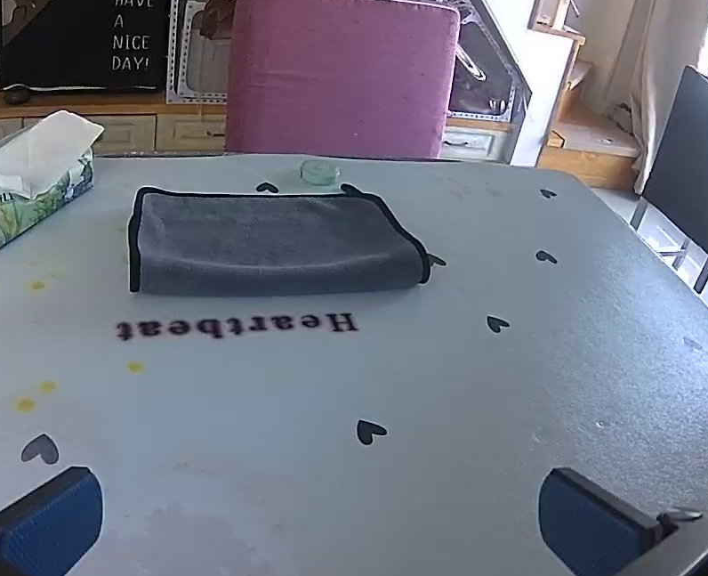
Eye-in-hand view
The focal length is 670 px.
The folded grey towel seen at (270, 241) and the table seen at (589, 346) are 0.4 metres apart.
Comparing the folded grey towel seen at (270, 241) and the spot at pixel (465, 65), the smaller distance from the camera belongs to the folded grey towel seen at (270, 241).
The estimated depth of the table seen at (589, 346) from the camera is 0.7 metres.
